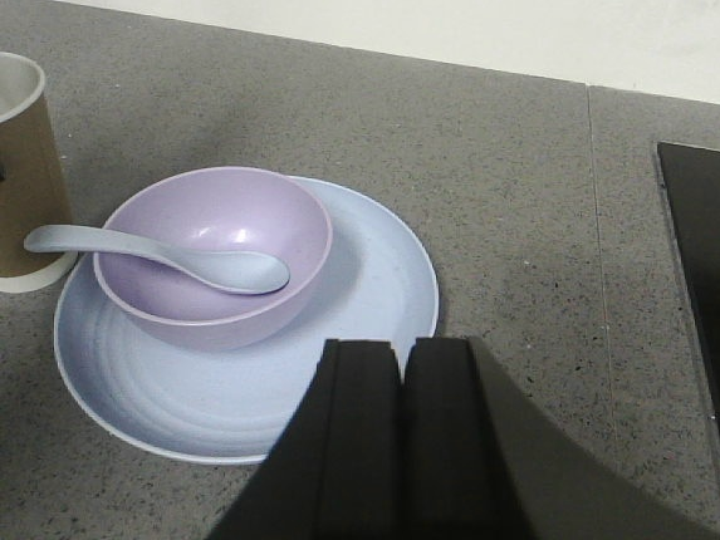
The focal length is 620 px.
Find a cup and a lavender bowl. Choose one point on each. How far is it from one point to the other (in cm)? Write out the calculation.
Cup: at (34, 200), depth ≈ 36.4 cm
Lavender bowl: at (214, 207), depth ≈ 41.3 cm
Offset in the image plane ≈ 8.9 cm
Depth offset = 41.3 - 36.4 = 4.9 cm
Straight-line distance = sqrt(offset in the image plane^2 + depth offset^2) = sqrt(8.9^2 + 4.9^2) = 10.2 cm
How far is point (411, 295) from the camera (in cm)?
39.6
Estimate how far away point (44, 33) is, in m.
0.661
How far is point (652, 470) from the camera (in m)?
0.335
